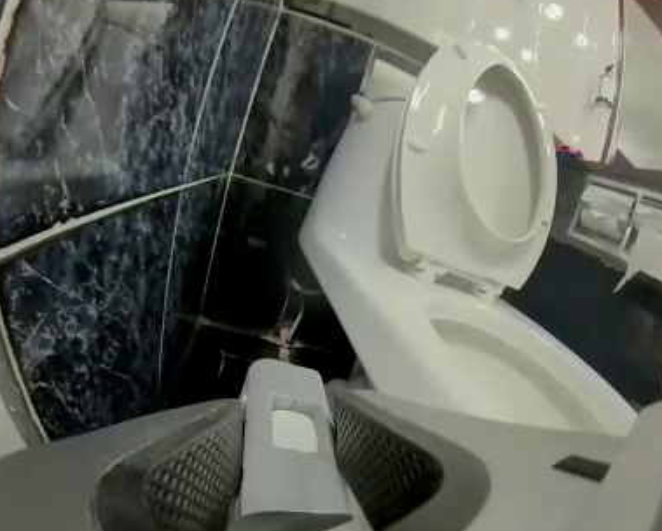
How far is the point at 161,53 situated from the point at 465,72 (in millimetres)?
426

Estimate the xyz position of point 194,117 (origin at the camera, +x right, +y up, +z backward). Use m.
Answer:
(-0.134, 0.152, -0.222)

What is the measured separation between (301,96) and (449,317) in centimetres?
53.6

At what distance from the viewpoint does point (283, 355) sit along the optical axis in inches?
27.79

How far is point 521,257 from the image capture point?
42.4cm

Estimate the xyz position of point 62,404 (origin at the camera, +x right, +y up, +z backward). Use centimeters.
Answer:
(-16.4, -9.1, -10.1)

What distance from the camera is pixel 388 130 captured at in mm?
400

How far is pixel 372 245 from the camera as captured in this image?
1.367 ft

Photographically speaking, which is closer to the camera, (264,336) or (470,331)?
(470,331)

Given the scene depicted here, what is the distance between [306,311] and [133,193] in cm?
60.0

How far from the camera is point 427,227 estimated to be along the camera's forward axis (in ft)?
1.196

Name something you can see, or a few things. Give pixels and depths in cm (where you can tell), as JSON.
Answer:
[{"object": "white brush handle", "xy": [283, 496], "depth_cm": 7.1}, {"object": "dark marbled tiled wall", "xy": [138, 278], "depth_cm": 20.1}, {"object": "curved glass screen", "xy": [142, 4]}, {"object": "white toilet", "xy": [519, 357], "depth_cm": 37.8}, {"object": "paper holder", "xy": [629, 229]}]

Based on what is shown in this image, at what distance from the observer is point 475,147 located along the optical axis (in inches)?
16.64

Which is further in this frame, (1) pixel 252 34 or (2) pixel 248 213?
(2) pixel 248 213

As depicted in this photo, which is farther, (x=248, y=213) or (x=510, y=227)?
(x=248, y=213)

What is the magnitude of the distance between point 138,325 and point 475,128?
58.3 centimetres

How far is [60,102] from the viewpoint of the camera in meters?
0.060

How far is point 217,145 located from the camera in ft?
1.164
